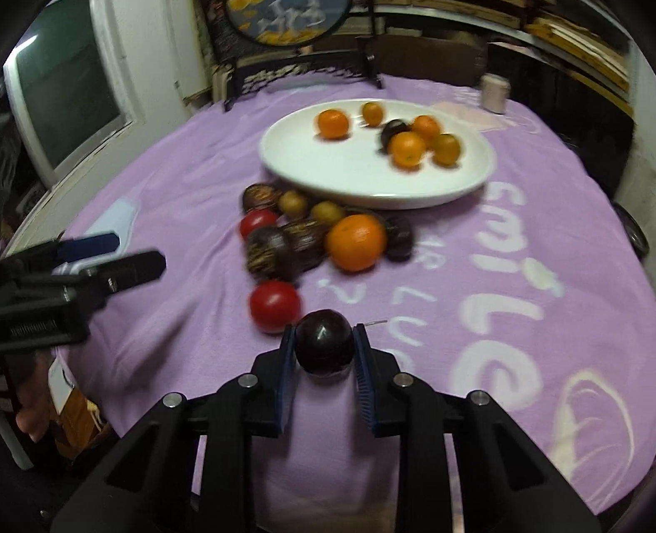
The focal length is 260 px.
(1) depth from camera for the surface at (208, 91)
1) 288 millimetres
2) 1212 millimetres
3) 591 millimetres
Solution: 2)
(2) what depth is the surface at (537, 228) at
1) 96 millimetres
2) 354 millimetres
3) 184 millimetres
Solution: 3)
(3) Give me the depth of the surface at (485, 315).
1) 665 millimetres
2) 145 millimetres
3) 1423 millimetres
4) 310 millimetres
Solution: 2)
(4) How far back from the lens is the surface at (170, 327)?
1) 240 millimetres
2) 154 millimetres
Solution: 2)
